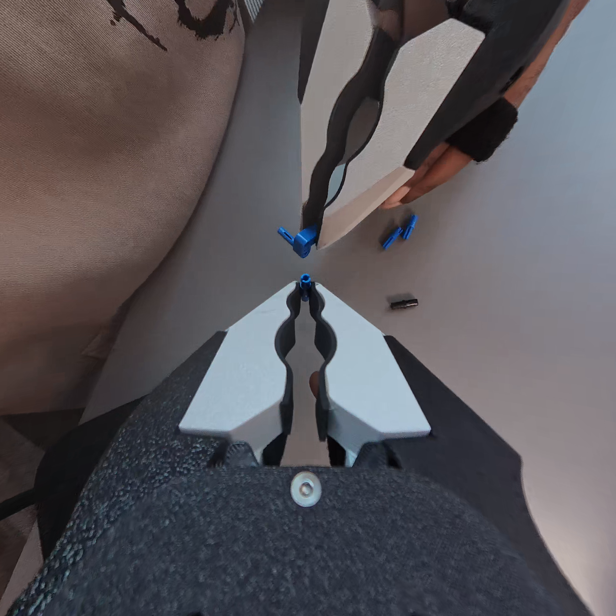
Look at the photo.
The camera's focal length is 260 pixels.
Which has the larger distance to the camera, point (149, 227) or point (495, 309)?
point (149, 227)
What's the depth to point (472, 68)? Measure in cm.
approx. 8.4 centimeters
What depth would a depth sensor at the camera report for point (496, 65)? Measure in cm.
approx. 8.1 centimeters
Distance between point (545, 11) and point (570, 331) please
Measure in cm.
approx. 14.6 centimeters
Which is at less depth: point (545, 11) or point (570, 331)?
point (545, 11)
